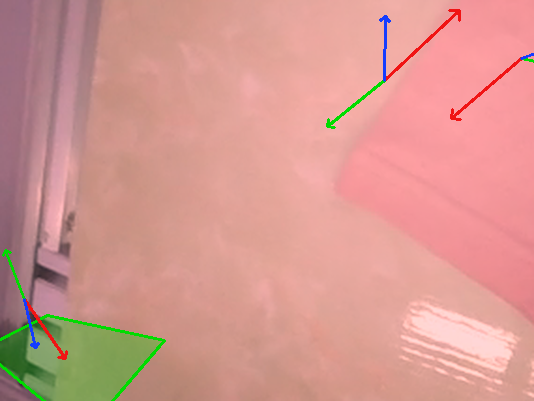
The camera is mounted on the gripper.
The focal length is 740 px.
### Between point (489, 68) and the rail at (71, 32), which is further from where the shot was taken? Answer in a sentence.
Comparing the rail at (71, 32) with point (489, 68), the object at greater depth is the rail at (71, 32).

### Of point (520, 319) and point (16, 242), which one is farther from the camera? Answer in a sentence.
Seen from the camera, of point (16, 242) and point (520, 319) the further one is point (16, 242).

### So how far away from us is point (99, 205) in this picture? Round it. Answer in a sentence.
The depth of point (99, 205) is 33cm.

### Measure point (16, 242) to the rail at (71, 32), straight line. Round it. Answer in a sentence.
The estimated distance from the rail at (71, 32) to point (16, 242) is 13cm.

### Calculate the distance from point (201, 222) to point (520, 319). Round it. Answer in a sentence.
Point (520, 319) lies at a distance from point (201, 222) of about 13cm.

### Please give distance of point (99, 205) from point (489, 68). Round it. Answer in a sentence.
The distance of point (99, 205) from point (489, 68) is about 18cm.

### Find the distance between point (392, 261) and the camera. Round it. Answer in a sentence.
The distance from the camera to point (392, 261) is 28cm.

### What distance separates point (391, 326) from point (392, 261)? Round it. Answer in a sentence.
The 3D distance between point (391, 326) and point (392, 261) comes to 3cm.

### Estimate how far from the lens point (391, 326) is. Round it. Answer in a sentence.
The z-distance from the camera to point (391, 326) is 28cm.

